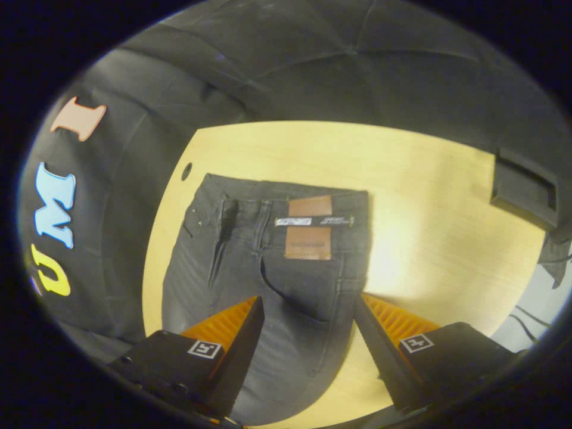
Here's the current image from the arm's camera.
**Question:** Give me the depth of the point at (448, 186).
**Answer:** approximately 127 millimetres

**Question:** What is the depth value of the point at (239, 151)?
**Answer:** approximately 338 millimetres

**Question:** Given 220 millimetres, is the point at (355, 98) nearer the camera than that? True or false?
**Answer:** false

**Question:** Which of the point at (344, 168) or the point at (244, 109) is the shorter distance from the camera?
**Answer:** the point at (344, 168)

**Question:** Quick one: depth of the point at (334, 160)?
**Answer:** approximately 210 millimetres

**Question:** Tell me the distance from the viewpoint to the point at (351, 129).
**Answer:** approximately 209 millimetres

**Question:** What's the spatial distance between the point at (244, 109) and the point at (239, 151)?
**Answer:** approximately 592 millimetres

